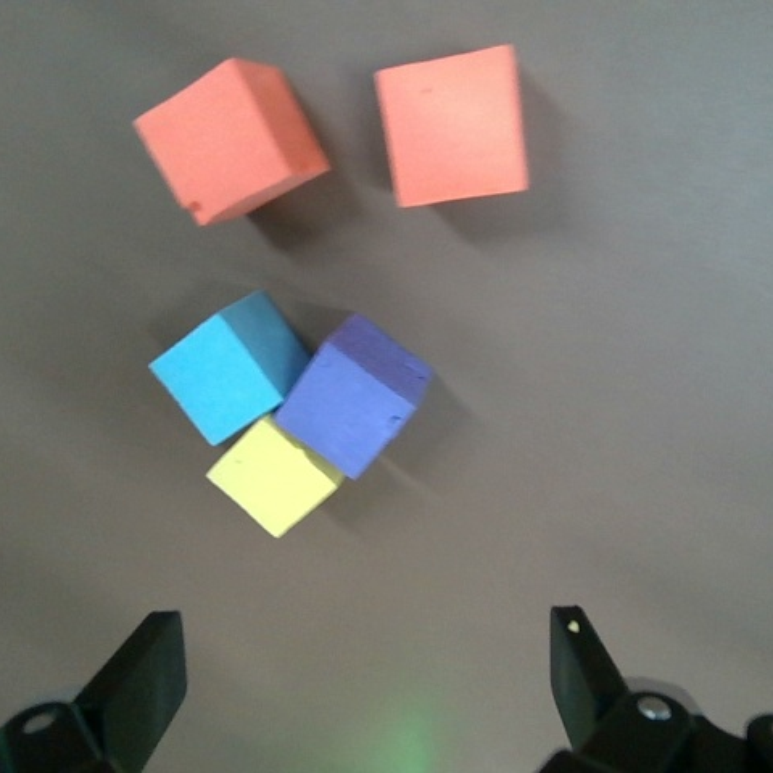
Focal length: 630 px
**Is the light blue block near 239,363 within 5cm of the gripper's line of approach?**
No.

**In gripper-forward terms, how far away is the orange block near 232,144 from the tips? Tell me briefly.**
That'd be 16.2cm.

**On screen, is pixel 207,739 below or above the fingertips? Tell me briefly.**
In the 2D image, pixel 207,739 is below the fingertips.

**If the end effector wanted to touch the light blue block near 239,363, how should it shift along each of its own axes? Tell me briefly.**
The gripper should go 8.2cm left, 5.2cm up and 19.2cm forward.

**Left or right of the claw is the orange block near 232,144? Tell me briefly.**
Confirmed: left.

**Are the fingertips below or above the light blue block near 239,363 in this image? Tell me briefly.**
In the image, the fingertips are below the light blue block near 239,363.

